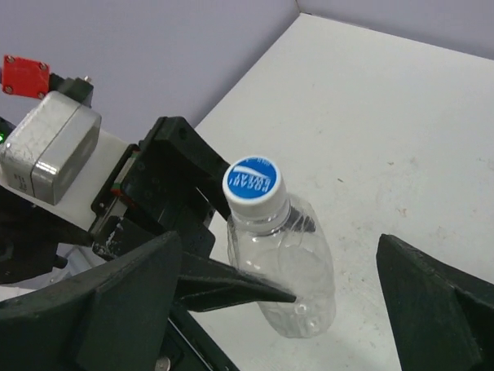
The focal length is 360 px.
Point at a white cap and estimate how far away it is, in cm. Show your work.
Pixel: (255, 191)
Opposite edges: (244, 157), (264, 220)
Size in the image = sqrt((264 - 244)**2 + (220 - 157)**2) = 66 px
Actual size ~ 3.3 cm
Distance = focal length * actual size / size in the image = 360 * 3.3 / 66 = 18.0 cm
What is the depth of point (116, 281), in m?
0.092
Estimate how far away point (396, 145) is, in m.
0.635
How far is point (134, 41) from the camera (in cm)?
67.2
